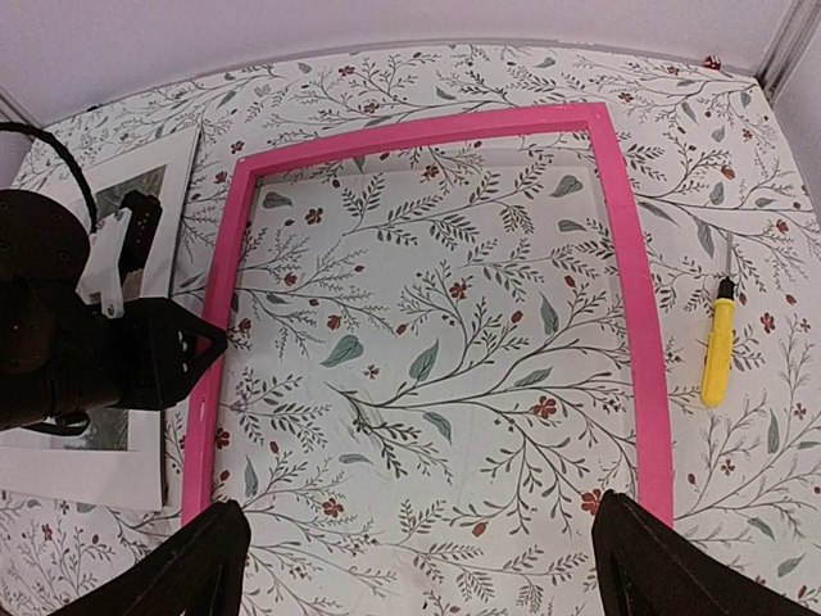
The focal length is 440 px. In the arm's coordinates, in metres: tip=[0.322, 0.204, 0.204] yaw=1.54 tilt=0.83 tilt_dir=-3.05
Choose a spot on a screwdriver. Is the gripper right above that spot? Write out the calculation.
Screwdriver: at (720, 349)
Where the gripper would land: (457, 490)
Gap right in the picture ≈ 0.201 m
Gap up in the picture ≈ 0.076 m
Picture right, in the arm's axes = (cos(yaw), sin(yaw)) = (cos(1.54), sin(1.54)) = (0.031, 1.000)
Picture up, in the arm's axes = (-sin(yaw), cos(yaw)) = (-1.000, 0.031)
Move = gap right × picture right + gap up × picture up = 0.201 × (0.031, 1.000) + 0.076 × (-1.000, 0.031) = (-0.070, 0.203) m
Goal = tip + move = (0.322, 0.204) + (-0.070, 0.203) = (0.252, 0.407) m
Length of the move = √((-0.070)² + 0.203²) = 0.215 m
Lined up (within 0.02 m)? 0.215 ≥ 0.02, so no
